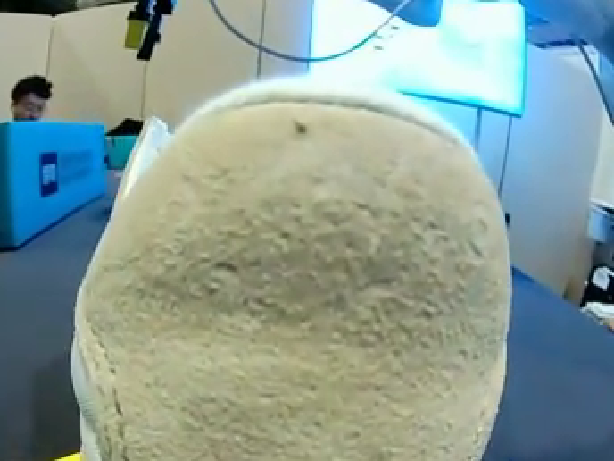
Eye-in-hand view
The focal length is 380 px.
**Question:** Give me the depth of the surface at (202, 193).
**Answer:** 4.6 centimeters

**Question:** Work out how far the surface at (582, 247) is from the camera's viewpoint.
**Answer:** 234.2 centimeters

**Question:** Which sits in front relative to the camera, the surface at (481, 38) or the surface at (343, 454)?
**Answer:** The surface at (343, 454)

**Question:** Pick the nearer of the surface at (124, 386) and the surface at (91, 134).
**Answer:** The surface at (124, 386)

